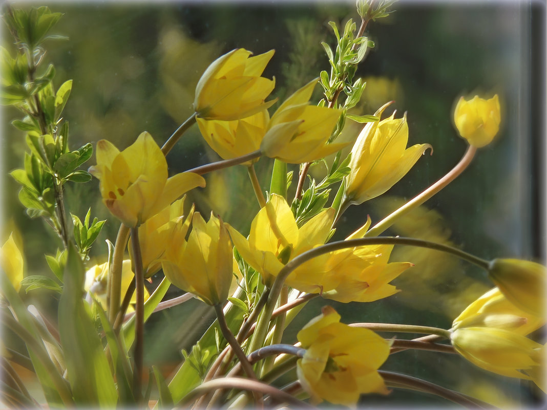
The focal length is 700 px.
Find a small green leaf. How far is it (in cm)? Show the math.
Position in the image: (40, 283)
Endpoints: (21, 281), (62, 288)
Span in pixels = √((62 - 21)² + (288 - 281)²) = 42 px
Real span ≈ 2.1 cm
Depth = focal length × real span / span in pixels = 700 × 2.1 / 42 = 35.0 cm
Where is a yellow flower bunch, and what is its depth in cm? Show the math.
Position in the image: (138, 180)
Endpoints: (89, 167), (203, 186)
Span in pixels = √((203 - 89)² + (186 - 167)²) = 116 px
Real span ≈ 5.2 cm
Depth = focal length × real span / span in pixels = 700 × 5.2 / 116 = 31.4 cm
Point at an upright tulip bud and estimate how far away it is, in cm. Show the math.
Position in the image: (234, 87)
Endpoints: (195, 112), (272, 55)
Span in pixels = √((272 - 195)² + (112 - 55)²) = 96 px
Real span ≈ 4.5 cm
Depth = focal length × real span / span in pixels = 700 × 4.5 / 96 = 32.8 cm
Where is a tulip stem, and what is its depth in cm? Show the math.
Position in the image: (139, 314)
Endpoints: (137, 227), (139, 400)
Span in pixels = √((139 - 137)² + (400 - 227)²) = 173 px
Real span ≈ 8.2 cm
Depth = focal length × real span / span in pixels = 700 × 8.2 / 173 = 33.2 cm
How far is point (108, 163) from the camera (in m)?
0.319
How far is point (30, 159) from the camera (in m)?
0.331
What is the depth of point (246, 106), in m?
0.337
